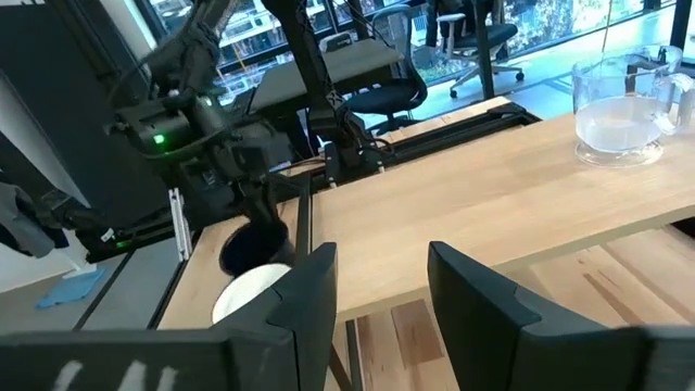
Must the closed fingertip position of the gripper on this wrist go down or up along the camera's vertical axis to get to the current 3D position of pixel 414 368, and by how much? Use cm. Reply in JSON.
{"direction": "down", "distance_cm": 16.1}

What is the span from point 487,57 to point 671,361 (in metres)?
3.37

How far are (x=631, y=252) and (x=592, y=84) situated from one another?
0.23 m

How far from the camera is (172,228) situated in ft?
2.65

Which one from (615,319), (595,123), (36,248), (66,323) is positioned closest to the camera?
(595,123)

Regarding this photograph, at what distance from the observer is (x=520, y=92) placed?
320.8cm

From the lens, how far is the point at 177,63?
16.33 inches

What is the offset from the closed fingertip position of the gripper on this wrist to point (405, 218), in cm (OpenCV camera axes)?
(3.9, 0.3, 23.1)

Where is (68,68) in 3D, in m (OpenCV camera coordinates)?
(-2.214, -0.992, 2.705)

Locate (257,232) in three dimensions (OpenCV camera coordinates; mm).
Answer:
(-137, 51, 503)

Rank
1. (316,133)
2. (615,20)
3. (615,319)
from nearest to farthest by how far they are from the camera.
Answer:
1. (615,319)
2. (316,133)
3. (615,20)

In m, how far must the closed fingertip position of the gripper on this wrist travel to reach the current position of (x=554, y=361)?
0.06

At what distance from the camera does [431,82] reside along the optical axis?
366.8cm

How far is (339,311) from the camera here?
267mm

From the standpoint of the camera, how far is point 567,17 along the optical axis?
3468 mm

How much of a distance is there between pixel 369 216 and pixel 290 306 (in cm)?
29.8

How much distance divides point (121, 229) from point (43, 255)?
2.41 m

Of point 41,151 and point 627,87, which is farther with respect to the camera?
point 41,151

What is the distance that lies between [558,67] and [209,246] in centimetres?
372.9

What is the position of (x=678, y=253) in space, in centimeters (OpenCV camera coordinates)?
(35.7, 6.3, 38.5)

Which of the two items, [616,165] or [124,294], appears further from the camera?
[124,294]

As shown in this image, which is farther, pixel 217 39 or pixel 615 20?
pixel 615 20

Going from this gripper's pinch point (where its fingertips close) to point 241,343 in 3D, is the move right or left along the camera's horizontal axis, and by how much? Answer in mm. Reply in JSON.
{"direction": "left", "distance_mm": 22}

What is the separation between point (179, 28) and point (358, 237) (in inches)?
13.17

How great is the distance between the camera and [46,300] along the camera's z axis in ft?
8.26

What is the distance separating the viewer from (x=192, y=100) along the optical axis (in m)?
0.41

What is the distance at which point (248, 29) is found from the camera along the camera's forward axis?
3.53 meters
